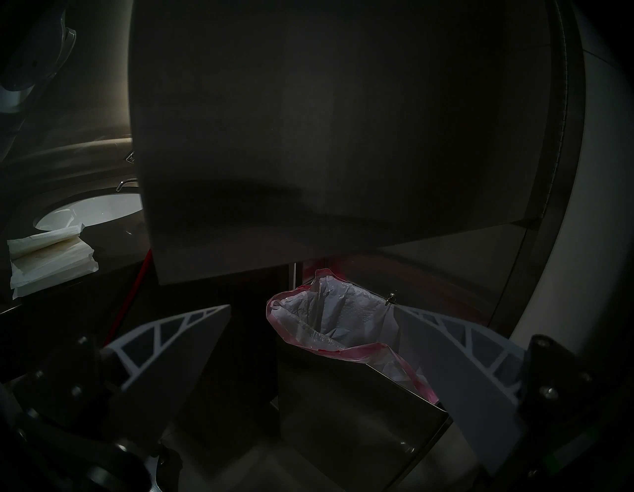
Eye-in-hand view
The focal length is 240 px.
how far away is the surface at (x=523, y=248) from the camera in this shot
Around 34.4 cm.

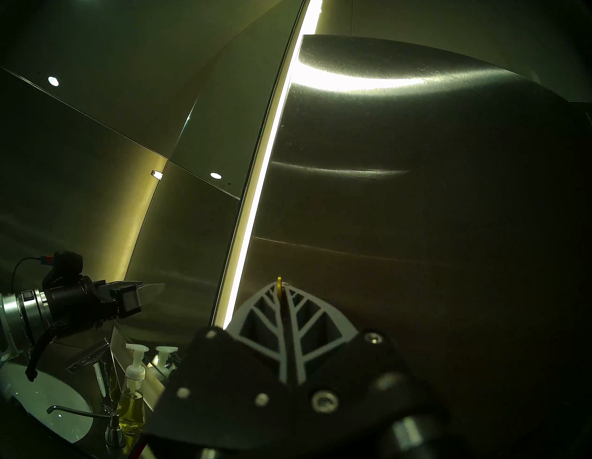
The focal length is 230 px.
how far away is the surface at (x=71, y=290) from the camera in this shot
Around 24.1 cm.

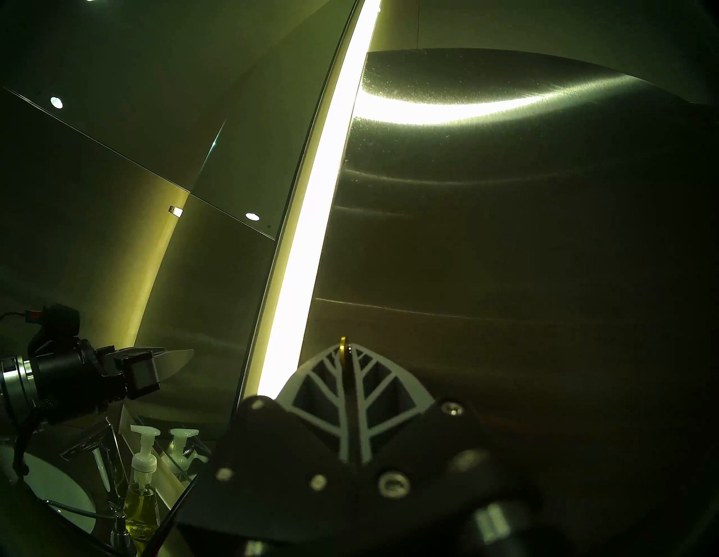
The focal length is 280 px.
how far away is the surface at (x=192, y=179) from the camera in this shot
Around 98.4 cm.

